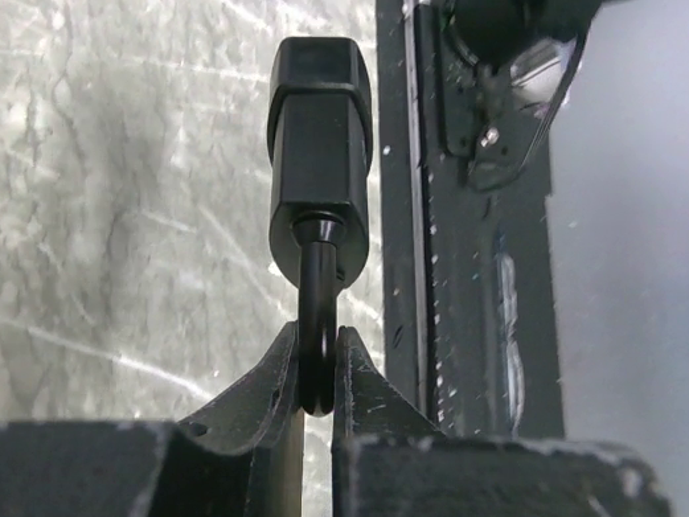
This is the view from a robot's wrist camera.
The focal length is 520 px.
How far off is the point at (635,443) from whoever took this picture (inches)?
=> 16.7 inches
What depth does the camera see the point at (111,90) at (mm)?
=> 277 millimeters
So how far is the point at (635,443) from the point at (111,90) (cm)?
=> 46.5 centimeters
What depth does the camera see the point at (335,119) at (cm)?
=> 12.1 centimeters
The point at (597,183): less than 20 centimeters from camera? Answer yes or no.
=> no
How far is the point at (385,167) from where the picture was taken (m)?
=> 0.354 meters
